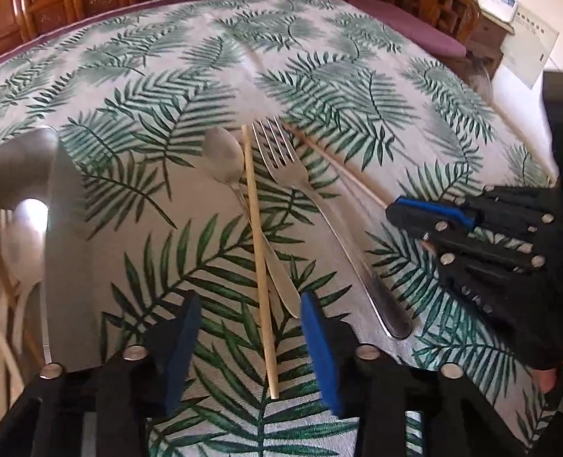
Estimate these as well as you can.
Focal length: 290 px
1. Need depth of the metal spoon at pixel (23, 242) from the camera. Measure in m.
Roughly 0.119 metres.
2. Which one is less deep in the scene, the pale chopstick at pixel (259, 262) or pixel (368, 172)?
The pale chopstick at pixel (259, 262).
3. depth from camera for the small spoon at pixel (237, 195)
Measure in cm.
Roughly 19.1 centimetres.
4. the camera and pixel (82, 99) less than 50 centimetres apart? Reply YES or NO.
YES.
